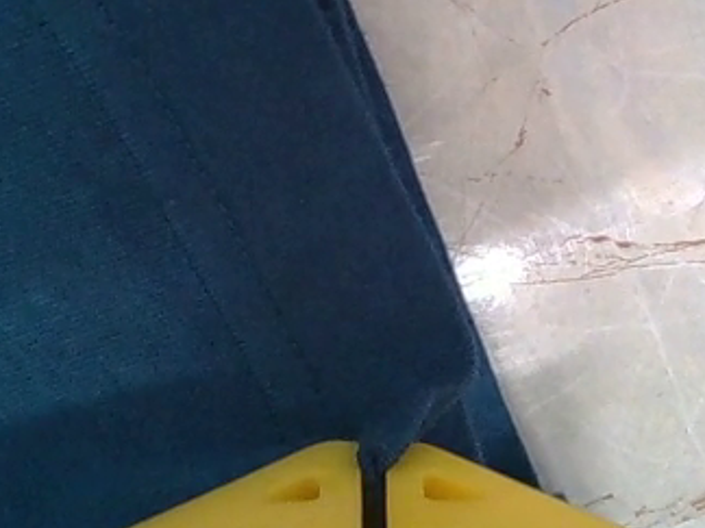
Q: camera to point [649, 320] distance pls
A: 13 centimetres
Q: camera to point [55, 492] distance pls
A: 12 centimetres
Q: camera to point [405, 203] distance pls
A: 11 centimetres
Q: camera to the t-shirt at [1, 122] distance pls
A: 10 centimetres
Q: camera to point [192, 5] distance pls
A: 9 centimetres
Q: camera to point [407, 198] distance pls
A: 11 centimetres
